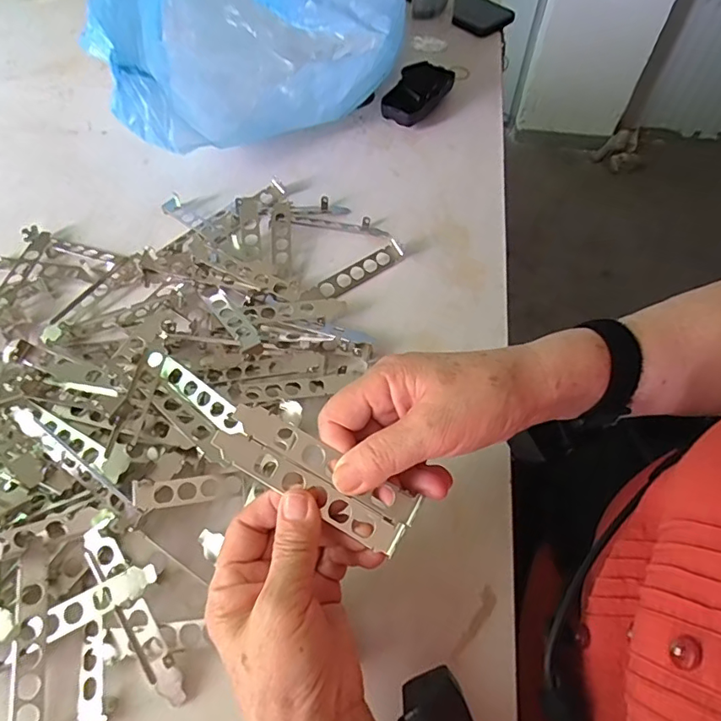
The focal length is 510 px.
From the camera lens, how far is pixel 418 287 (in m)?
0.474

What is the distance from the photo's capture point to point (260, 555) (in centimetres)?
29.1

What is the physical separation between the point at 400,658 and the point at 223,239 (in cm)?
39.2

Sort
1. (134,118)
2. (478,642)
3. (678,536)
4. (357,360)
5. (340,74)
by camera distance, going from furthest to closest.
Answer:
1. (340,74)
2. (134,118)
3. (357,360)
4. (478,642)
5. (678,536)

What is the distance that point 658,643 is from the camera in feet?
0.741

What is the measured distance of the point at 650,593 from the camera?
0.798 ft

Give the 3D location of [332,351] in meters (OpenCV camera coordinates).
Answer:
(-0.024, -0.008, 0.431)

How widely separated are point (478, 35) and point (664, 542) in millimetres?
711

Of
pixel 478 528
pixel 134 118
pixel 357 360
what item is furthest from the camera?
pixel 134 118

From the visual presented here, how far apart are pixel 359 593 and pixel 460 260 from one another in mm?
312

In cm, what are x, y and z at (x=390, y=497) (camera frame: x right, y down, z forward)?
(1.7, 7.9, 29.0)

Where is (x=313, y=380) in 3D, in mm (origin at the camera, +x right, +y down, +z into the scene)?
(-38, 16, 413)

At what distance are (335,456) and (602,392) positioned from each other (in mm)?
166

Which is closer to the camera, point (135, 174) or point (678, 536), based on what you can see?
point (678, 536)

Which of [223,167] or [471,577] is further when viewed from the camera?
[223,167]

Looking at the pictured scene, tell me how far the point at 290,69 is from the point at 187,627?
0.542 metres

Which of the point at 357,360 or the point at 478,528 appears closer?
the point at 478,528

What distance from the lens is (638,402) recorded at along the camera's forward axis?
1.056ft

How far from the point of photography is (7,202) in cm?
53.4

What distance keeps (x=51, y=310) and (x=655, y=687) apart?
1.689 feet

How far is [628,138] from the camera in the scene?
154.4 cm

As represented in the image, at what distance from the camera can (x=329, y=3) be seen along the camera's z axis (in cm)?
47.7

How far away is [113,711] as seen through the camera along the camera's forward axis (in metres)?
0.301
